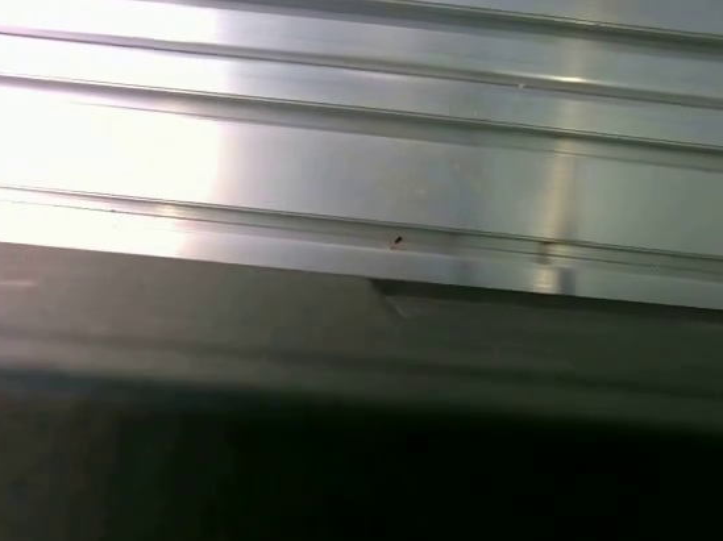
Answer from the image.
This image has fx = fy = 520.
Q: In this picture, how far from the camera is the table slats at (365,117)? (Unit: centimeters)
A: That's 19 cm.
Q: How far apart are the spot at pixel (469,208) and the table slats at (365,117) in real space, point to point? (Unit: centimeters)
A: 5 cm or so.
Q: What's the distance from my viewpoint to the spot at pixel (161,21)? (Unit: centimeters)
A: Roughly 18 cm.
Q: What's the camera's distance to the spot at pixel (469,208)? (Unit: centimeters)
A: It's roughly 20 cm from the lens.
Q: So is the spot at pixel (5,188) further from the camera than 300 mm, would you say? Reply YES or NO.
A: NO
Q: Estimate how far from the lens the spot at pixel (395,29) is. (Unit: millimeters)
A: I'd estimate 186 mm.
